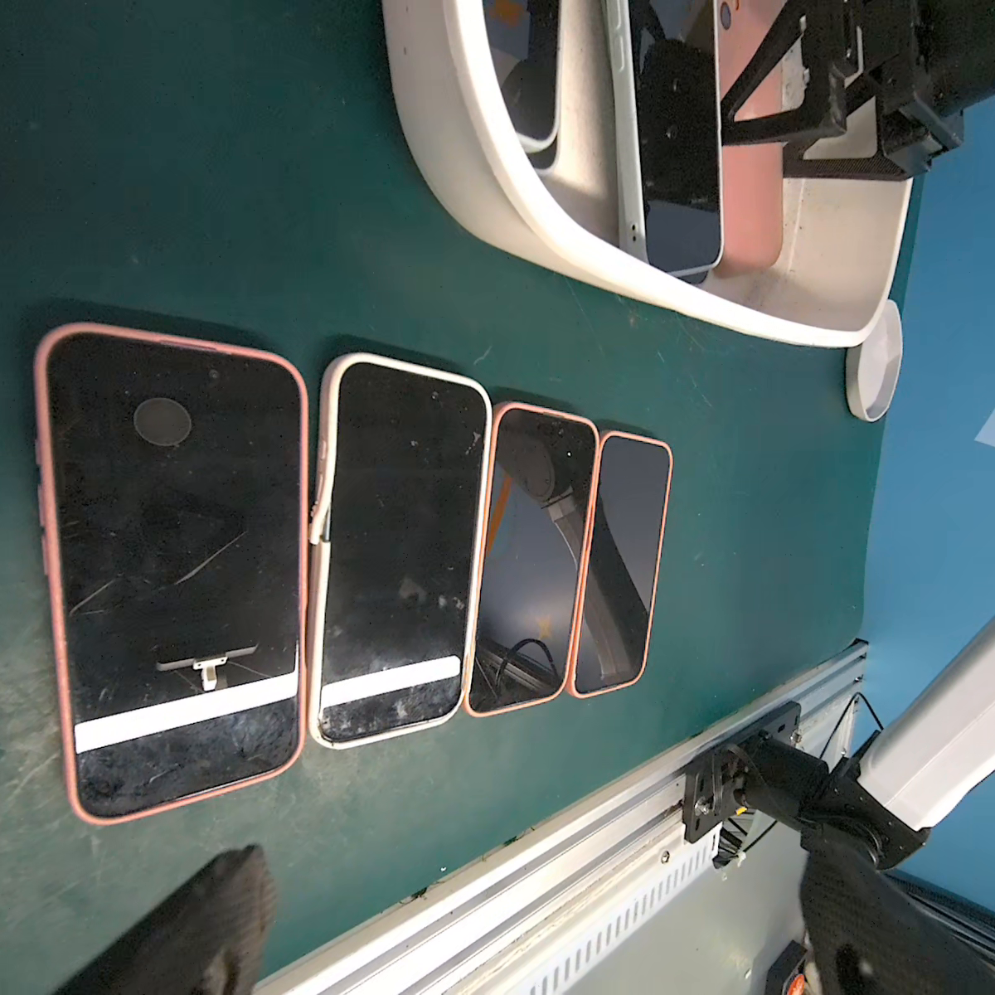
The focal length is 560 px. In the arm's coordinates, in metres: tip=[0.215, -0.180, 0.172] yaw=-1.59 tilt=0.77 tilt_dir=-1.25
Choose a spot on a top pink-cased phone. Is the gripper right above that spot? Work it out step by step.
Top pink-cased phone: at (750, 163)
Where the gripper would land: (258, 602)
Gap right in the picture ≈ 0.321 m
Gap up in the picture ≈ 0.204 m
Picture right, in the arm's axes = (cos(yaw), sin(yaw)) = (cos(-1.59), sin(-1.59)) = (-0.019, -1.000)
Picture up, in the arm's axes = (-sin(yaw), cos(yaw)) = (1.000, -0.019)
Move = gap right * picture right + gap up * picture up = 0.321 * (-0.019, -1.000) + 0.204 * (1.000, -0.019) = (0.198, -0.325) m
Goal = tip + move = (0.215, -0.180) + (0.198, -0.325) = (0.413, -0.505) m
Distance to move = sqrt(0.198^2 + (-0.325)^2) = 0.381 m
Lined up (within 0.02 m)? 0.381 >= 0.02, so no
